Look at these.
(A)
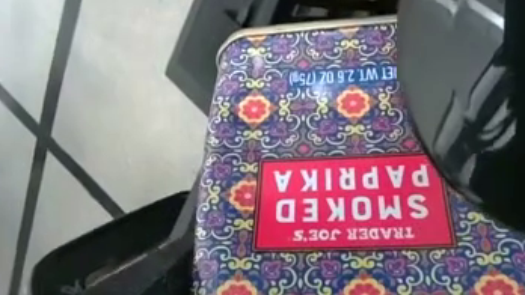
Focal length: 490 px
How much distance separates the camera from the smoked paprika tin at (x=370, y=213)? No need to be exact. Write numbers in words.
nine centimetres

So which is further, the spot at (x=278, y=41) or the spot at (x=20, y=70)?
the spot at (x=20, y=70)

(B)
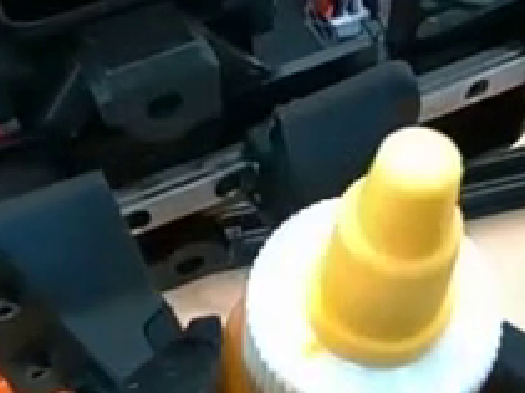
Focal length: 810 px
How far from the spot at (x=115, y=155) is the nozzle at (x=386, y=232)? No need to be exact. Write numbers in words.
nine centimetres

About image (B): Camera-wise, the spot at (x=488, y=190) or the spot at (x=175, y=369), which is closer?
the spot at (x=175, y=369)

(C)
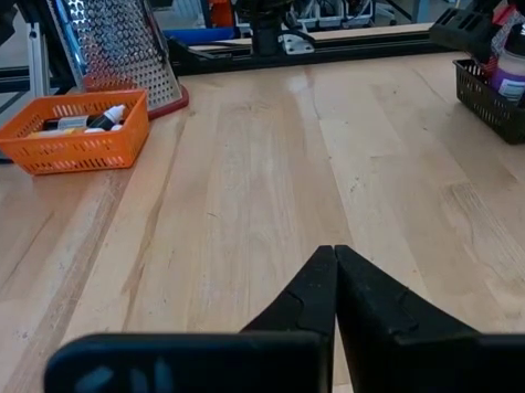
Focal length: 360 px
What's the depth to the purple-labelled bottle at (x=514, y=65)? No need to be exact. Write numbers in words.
forty centimetres

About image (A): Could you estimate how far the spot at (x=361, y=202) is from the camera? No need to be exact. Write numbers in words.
nine centimetres

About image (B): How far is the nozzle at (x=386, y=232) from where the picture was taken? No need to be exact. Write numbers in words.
seven centimetres

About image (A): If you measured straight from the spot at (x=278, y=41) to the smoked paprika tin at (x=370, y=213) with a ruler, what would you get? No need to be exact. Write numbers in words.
five centimetres

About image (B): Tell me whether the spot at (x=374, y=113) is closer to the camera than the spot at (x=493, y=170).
yes

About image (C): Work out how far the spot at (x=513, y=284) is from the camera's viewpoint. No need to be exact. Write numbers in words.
twenty-six centimetres

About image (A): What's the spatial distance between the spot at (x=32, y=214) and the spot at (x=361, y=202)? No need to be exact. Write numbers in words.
two hundred twenty-eight centimetres

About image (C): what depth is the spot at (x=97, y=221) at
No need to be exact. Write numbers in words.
thirty-eight centimetres

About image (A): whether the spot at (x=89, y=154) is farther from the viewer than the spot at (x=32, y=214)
no

